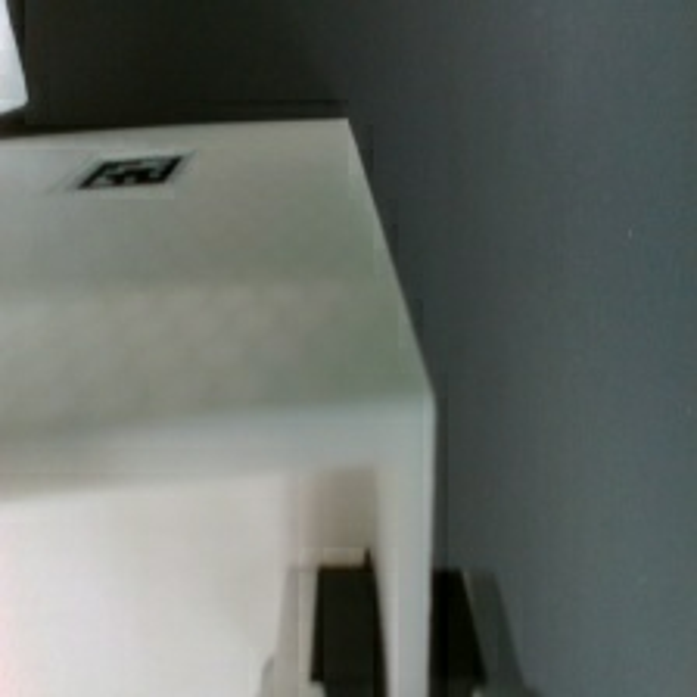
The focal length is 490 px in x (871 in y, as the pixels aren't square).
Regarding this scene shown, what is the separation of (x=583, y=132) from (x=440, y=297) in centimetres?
5.9

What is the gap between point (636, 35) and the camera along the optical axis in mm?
168

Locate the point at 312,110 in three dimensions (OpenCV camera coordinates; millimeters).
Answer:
(-13, -43, 162)

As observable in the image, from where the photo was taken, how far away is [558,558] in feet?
0.691

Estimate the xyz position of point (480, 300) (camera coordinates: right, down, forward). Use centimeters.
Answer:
(4.7, -0.9, 18.2)

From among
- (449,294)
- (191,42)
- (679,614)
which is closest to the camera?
(191,42)

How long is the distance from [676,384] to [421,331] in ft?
0.348

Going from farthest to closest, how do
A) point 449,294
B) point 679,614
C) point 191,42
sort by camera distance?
point 679,614, point 449,294, point 191,42

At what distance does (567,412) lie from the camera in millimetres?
195

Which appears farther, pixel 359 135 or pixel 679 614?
pixel 679 614

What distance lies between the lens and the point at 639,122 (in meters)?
0.174

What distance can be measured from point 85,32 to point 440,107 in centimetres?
11.3

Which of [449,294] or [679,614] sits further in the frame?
[679,614]

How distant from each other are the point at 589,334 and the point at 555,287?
0.019m

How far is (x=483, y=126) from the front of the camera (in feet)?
0.554

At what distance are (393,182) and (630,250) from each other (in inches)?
3.58

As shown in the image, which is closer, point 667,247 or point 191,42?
point 191,42

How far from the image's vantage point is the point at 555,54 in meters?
0.167

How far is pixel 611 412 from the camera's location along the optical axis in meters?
0.197

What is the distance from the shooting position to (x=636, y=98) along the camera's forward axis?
6.78 inches

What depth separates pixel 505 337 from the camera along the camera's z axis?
186mm

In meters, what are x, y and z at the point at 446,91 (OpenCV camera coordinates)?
(0.031, -0.048, 0.166)

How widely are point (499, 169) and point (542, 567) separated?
0.101 m
